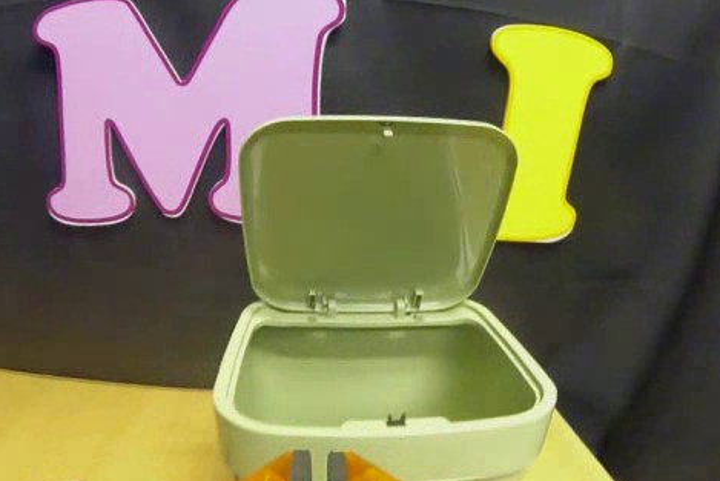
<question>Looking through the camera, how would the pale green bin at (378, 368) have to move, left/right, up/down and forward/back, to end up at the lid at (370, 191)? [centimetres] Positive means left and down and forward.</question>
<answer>[2, -16, -8]</answer>
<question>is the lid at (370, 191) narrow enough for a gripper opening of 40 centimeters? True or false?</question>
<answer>True.</answer>
